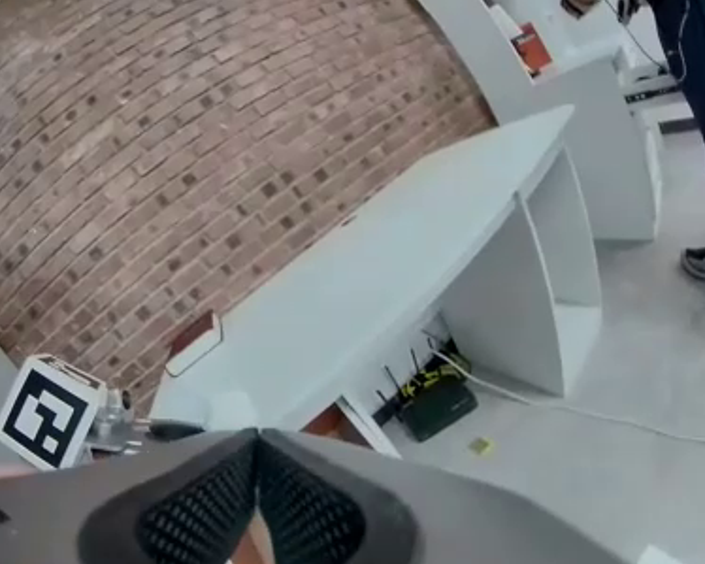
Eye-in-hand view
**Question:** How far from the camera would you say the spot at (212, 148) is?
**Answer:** ~738 mm.

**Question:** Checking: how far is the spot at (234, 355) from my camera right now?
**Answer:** ~504 mm.

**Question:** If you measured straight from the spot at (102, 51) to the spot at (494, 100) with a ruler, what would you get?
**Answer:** ~1572 mm.

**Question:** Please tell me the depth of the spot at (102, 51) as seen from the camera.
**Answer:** ~520 mm.

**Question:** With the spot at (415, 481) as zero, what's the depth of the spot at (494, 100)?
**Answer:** ~1133 mm.

